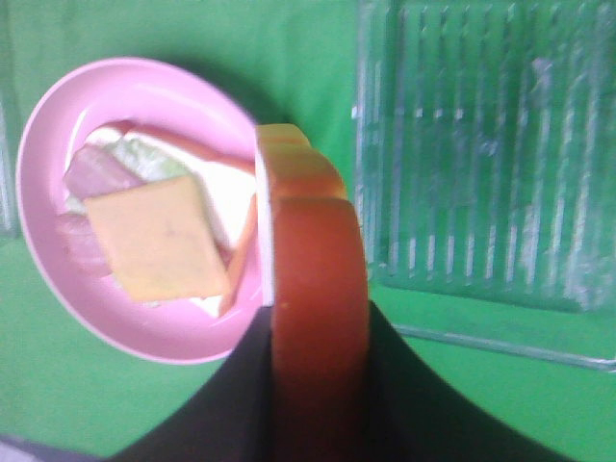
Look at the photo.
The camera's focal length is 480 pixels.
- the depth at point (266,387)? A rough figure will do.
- 8 cm
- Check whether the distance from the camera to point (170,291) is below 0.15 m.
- no
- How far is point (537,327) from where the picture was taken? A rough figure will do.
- 29 cm
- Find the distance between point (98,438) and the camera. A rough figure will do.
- 42 cm
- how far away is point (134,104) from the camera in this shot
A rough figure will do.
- 33 cm
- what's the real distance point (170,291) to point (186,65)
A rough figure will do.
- 15 cm
